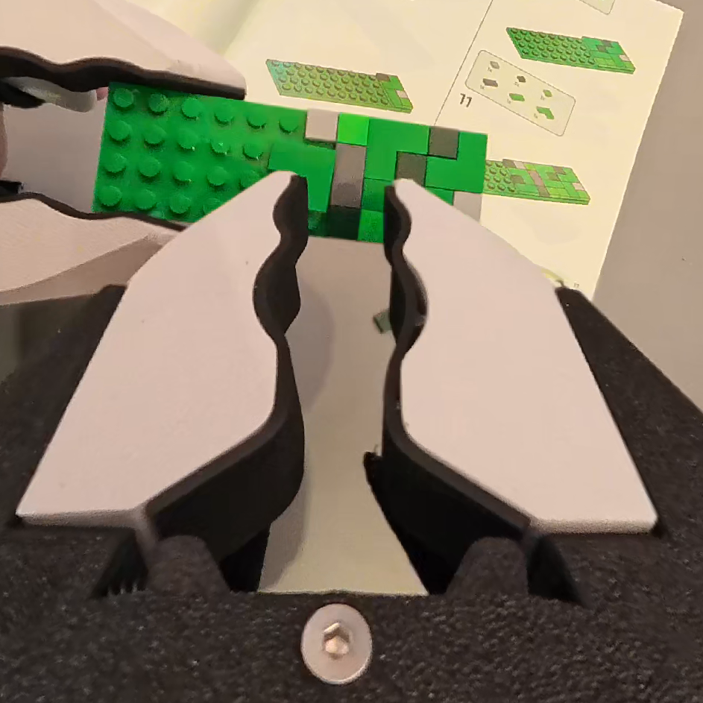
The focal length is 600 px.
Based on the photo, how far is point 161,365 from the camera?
0.08 metres

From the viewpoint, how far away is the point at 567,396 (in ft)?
0.26

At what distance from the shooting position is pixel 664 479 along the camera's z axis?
0.233ft

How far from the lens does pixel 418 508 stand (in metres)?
0.08

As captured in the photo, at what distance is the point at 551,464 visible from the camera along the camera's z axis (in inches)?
2.84

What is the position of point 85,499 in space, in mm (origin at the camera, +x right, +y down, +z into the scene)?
(-28, 15, 68)

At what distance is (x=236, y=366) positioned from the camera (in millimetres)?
82

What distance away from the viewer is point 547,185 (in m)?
0.28

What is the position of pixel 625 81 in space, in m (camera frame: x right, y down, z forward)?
(0.141, -0.138, 0.288)

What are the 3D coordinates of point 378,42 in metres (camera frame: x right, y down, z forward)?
(0.013, -0.147, 0.264)

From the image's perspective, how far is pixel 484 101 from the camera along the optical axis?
0.893 feet

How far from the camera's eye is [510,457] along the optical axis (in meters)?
0.07
